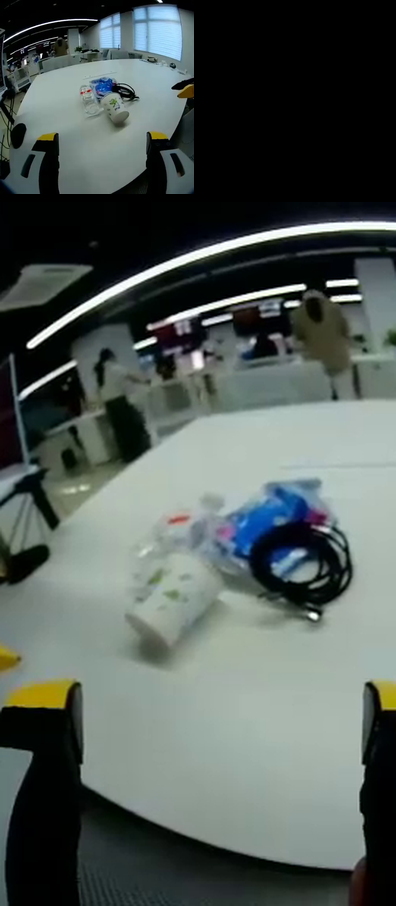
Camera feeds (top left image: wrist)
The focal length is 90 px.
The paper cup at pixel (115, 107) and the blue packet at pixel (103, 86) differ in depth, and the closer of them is the paper cup.
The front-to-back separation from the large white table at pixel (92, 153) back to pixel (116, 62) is eight hundred sixty-nine millimetres.
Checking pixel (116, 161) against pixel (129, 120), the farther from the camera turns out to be pixel (129, 120).
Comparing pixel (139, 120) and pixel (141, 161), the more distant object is pixel (139, 120).
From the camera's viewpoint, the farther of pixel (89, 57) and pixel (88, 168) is pixel (89, 57).
